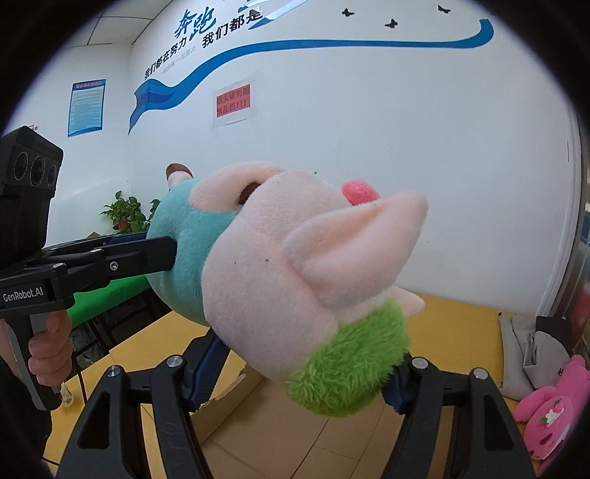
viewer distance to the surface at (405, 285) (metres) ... 0.760
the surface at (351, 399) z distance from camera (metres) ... 0.068
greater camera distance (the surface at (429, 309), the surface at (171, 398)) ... surface at (429, 309)
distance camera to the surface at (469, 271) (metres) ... 0.609
